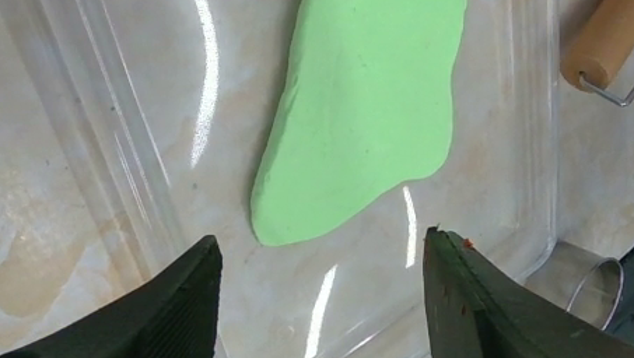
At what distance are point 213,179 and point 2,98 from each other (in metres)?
0.083

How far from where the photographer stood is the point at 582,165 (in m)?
0.417

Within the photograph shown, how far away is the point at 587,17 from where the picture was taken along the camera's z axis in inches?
14.50

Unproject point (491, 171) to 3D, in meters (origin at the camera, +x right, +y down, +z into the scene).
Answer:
(0.104, -0.005, 0.357)

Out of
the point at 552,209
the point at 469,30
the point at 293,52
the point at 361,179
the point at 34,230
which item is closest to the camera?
the point at 34,230

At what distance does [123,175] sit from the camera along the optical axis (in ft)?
0.737

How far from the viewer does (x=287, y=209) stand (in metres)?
0.267

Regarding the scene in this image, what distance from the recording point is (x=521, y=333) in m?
0.084

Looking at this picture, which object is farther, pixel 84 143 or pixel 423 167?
pixel 423 167

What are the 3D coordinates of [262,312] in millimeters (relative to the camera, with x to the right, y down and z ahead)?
(-25, 62, 284)

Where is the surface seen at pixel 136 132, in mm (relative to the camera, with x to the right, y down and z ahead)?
(-66, -17, 223)

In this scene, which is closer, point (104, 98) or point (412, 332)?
point (104, 98)

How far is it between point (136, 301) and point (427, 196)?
0.806 ft

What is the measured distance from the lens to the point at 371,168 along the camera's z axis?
0.943 feet

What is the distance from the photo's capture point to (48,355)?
0.247 ft

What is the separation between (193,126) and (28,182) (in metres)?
0.062

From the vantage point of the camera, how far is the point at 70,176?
21.3 cm

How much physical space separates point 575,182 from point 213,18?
298mm

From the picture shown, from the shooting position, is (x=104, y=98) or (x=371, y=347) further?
(x=371, y=347)

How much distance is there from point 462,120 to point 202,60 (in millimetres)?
157

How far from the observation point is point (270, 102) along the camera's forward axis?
0.829ft

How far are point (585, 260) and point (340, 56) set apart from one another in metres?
0.250

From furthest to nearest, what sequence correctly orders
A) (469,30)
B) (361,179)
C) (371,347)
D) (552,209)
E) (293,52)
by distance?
(552,209), (371,347), (469,30), (361,179), (293,52)
